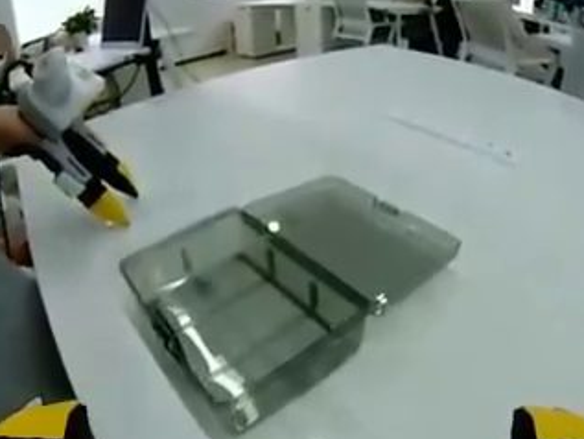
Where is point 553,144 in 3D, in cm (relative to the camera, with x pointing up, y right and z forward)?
(13.1, 43.9, 54.3)

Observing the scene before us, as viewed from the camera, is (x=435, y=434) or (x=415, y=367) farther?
(x=415, y=367)

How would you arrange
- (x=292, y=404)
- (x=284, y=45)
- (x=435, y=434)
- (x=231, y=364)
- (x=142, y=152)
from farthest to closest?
(x=284, y=45), (x=142, y=152), (x=231, y=364), (x=292, y=404), (x=435, y=434)

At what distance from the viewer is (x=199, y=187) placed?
473 mm

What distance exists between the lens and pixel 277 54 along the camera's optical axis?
4.498 m

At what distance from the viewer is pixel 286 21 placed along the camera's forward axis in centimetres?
437.3

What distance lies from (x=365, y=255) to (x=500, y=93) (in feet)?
2.331

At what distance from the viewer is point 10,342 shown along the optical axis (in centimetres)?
25.5

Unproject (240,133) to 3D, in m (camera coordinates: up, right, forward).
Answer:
(0.136, -0.082, 0.606)

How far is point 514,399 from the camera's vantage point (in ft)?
0.698

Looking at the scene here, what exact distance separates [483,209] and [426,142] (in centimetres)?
18.0

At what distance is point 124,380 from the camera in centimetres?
24.9

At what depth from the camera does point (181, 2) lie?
13.633 ft

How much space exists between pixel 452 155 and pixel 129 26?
0.839 m

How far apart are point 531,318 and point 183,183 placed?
1.364 feet

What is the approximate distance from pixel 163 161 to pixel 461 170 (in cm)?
41.5

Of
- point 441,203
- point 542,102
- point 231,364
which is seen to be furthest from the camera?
point 542,102

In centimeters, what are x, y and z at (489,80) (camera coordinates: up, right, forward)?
(36.8, 50.8, 87.8)

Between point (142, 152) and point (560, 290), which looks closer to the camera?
point (560, 290)

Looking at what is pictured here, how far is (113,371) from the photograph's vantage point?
256 millimetres

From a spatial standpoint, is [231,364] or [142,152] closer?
[231,364]

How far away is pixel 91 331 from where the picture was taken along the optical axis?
28.9 cm

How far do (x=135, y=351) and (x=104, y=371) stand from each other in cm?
3.0
